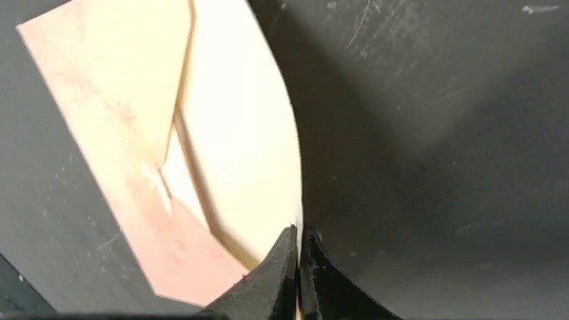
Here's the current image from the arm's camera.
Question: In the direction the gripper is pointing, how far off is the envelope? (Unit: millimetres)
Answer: Around 52 millimetres forward.

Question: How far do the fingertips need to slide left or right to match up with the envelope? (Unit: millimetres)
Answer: 54 millimetres to the left.

